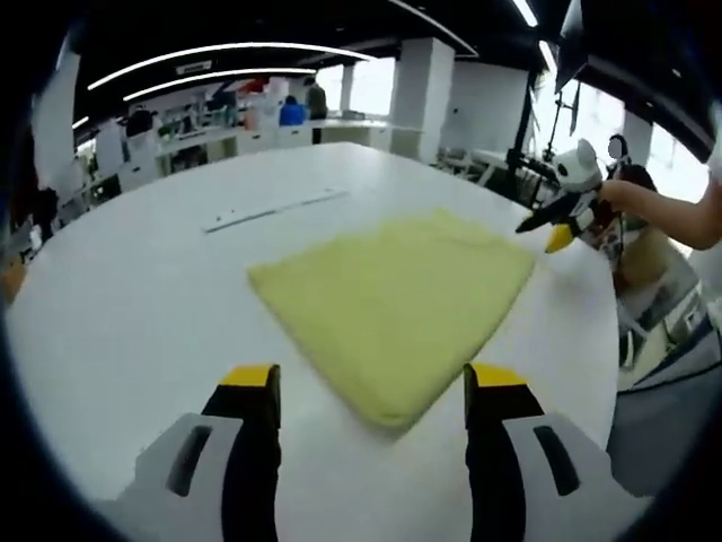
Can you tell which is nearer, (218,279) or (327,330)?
(327,330)

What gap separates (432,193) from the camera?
21.31 inches

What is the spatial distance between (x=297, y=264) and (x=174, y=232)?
266mm

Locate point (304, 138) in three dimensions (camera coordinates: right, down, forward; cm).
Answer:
(-68.2, -130.8, 212.1)

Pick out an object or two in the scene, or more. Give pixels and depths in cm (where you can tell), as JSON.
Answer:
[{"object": "white round table", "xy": [135, 305]}, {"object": "yellow garment", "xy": [388, 296], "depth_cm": 24.7}, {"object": "thin white strip", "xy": [272, 209], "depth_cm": 38.9}]

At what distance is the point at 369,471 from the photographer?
112mm

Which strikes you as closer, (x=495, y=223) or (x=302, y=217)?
(x=302, y=217)

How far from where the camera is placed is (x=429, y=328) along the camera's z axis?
21.5 centimetres

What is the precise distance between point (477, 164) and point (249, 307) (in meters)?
2.518

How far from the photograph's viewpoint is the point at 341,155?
79.4cm

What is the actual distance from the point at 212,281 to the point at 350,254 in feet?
0.572

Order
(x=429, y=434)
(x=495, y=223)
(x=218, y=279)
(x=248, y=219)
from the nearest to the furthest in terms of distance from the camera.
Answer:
(x=429, y=434)
(x=218, y=279)
(x=248, y=219)
(x=495, y=223)

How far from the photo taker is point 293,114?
1999 mm

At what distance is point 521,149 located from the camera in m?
0.677

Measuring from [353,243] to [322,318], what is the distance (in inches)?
5.42

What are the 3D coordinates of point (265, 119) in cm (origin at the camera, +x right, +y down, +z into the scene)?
(-100.0, -140.2, 179.6)

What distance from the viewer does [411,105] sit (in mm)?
3500

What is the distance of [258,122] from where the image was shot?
176.3 centimetres
